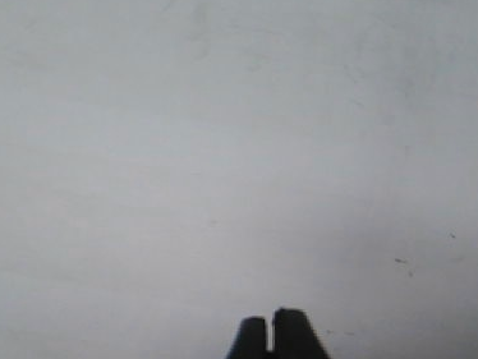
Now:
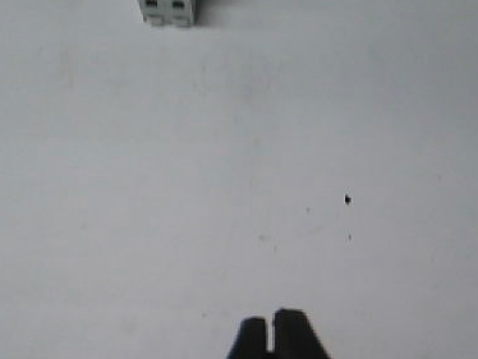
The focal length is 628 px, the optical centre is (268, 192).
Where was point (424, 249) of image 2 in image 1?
out of view
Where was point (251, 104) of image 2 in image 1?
[408, 100]
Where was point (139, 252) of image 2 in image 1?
[275, 260]
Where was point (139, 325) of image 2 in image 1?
hidden
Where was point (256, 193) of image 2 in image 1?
[400, 210]
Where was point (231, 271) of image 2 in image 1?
[365, 292]
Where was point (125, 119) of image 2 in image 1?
[269, 103]
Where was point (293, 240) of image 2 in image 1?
[432, 268]
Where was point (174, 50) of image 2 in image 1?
[329, 18]
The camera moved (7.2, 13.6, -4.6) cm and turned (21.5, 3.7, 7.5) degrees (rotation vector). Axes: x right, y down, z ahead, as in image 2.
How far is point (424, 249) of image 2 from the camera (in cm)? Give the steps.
In image 1: out of view, so can't triangulate
Depth ≈ 37.9 cm
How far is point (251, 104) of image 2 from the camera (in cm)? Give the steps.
In image 1: (408, 100)
Lens distortion: small
Without the rotation = (408, 100) rotated by (-21.5, -3.7, -7.5) degrees = (369, 323)
Parallax in y = 323 − 104 = 219 px
Pixels from centre = 323 − 192 = 131 px
Depth = (focal length × move down − pixels from centre × move ahead) / parallax = (628 × 13.6 − 131 × (-4.6)) / 219 = (8540.8 − (-602.6)) / 219 = 9143.4 / 219 = 41.8 cm
